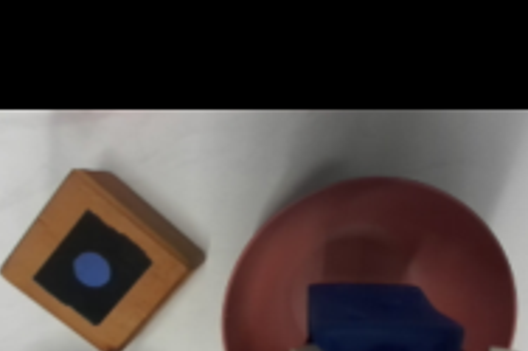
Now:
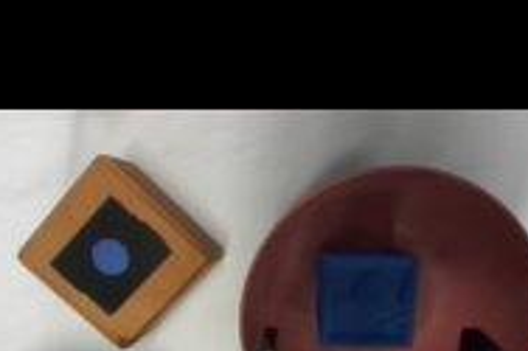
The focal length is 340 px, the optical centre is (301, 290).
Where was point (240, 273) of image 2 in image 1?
[222, 277]
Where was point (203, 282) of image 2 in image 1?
[187, 286]
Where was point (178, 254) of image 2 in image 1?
[158, 264]
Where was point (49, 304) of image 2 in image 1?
[35, 315]
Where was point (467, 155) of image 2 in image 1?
[440, 153]
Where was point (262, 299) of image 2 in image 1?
[244, 303]
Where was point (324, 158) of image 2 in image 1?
[299, 161]
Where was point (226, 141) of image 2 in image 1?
[201, 147]
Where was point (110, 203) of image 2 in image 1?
[88, 217]
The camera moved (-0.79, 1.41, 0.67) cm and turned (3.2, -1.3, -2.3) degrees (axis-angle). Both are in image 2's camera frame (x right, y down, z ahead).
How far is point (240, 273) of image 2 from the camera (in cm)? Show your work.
In image 1: (222, 277)
Lens distortion: small
With the camera's turn undone = (222, 277) rotated by (-3.2, 1.3, 2.3) degrees = (230, 293)
Shift in y = 293 - 273 = 20 px
Pixels from centre = 293 - 290 = 3 px
Depth = (focal length * move down - pixels from centre * move ahead) / shift = (340 * 1.41 - 3 * 0.67) / 20 = (479.4 - 2.01) / 20 = 477.39 / 20 = 23.9 cm
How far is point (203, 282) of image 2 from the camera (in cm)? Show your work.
In image 1: (187, 286)
Lens distortion: small
With the camera's turn undone = (187, 286) rotated by (-3.2, 1.3, 2.3) degrees = (195, 301)
Shift in y = 301 - 282 = 19 px
Pixels from centre = 301 - 290 = 11 px
Depth = (focal length * move down - pixels from centre * move ahead) / shift = (340 * 1.41 - 11 * 0.67) / 19 = (479.4 - 7.37) / 19 = 472.03 / 19 = 24.8 cm
